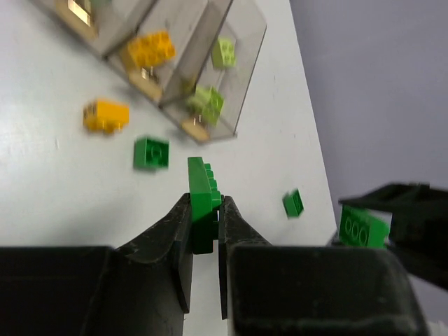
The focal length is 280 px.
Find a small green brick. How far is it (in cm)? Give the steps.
Location: (222, 52)
Edge pixels: (223, 38), (223, 68)
Apparent size = 68 - 38 = 30 px
Actual size ≈ 4.6 cm
Depth = focal length * actual size / apparent size = 280 * 4.6 / 30 = 42.9 cm
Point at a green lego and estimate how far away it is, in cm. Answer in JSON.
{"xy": [361, 230], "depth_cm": 20.8}
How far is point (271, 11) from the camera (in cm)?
58.4
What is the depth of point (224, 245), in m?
0.081
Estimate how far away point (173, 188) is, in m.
0.340
